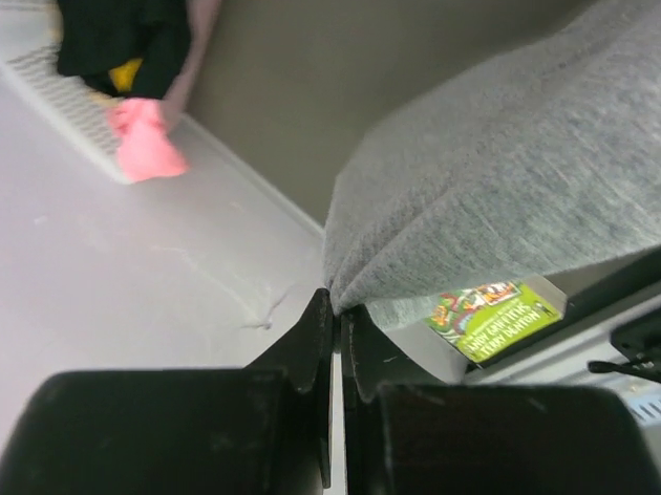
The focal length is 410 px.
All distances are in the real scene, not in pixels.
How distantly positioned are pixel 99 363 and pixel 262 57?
0.348 m

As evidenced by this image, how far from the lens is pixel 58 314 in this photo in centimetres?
40.1

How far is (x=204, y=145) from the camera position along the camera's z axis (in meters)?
0.542

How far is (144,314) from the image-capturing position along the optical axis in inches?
17.25

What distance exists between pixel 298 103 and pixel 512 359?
0.386 meters

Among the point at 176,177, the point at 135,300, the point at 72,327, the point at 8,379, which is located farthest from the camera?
the point at 176,177

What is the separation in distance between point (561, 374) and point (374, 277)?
433 millimetres

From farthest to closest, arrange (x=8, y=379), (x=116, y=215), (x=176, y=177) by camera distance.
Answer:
(x=176, y=177)
(x=116, y=215)
(x=8, y=379)

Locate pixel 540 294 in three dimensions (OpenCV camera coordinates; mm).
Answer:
(201, 44, 386)

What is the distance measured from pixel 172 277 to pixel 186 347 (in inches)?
3.37

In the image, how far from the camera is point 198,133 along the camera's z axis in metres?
0.535

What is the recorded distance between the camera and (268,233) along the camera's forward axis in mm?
566

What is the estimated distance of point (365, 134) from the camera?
0.415 m

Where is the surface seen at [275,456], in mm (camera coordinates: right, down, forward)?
(-5, 20, 38)

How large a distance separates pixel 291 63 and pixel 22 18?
0.348 m

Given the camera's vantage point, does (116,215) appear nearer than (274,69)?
No

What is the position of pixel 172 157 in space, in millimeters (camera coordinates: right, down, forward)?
(-168, -95, 436)

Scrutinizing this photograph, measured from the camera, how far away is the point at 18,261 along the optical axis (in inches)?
16.15

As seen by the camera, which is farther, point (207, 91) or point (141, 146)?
point (207, 91)

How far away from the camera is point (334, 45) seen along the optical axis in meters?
0.383

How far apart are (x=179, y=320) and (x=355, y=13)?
35.5cm

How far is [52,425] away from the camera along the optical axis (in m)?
0.032

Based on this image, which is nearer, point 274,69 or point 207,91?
point 274,69
